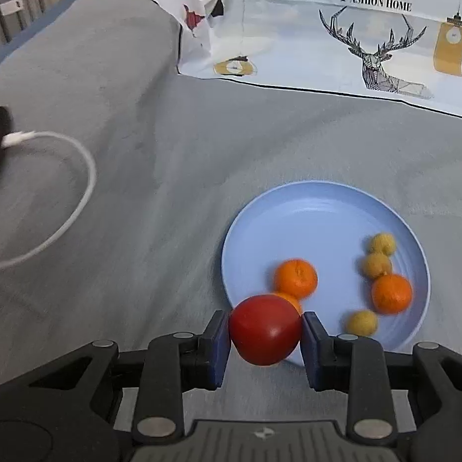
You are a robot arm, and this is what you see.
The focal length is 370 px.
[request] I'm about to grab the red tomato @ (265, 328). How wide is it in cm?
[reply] 2.7
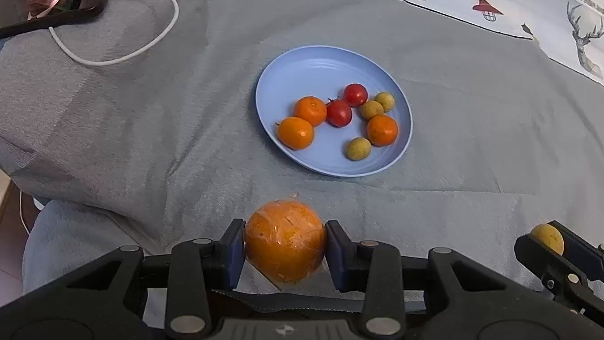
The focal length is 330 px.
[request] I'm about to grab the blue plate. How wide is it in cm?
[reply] 19.7
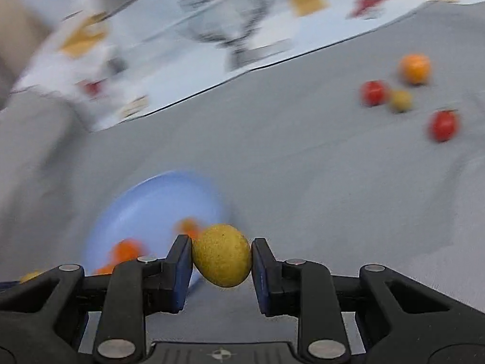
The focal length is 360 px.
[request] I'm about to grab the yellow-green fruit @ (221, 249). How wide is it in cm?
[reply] 2.4
